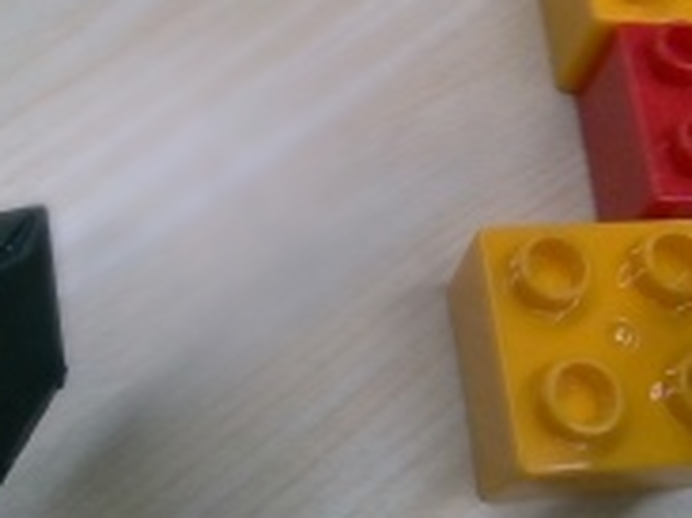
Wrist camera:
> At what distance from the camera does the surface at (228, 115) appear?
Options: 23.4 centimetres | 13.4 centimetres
13.4 centimetres
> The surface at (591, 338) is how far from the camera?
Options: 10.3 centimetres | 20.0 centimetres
10.3 centimetres
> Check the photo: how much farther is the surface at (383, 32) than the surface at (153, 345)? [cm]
2.8 centimetres
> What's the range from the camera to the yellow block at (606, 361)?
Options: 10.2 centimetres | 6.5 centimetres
10.2 centimetres
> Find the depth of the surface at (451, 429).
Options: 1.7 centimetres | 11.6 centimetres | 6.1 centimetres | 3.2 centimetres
11.6 centimetres
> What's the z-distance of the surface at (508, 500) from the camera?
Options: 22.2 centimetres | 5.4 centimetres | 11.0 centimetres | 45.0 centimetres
11.0 centimetres
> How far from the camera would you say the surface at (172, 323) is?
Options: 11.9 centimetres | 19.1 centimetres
11.9 centimetres
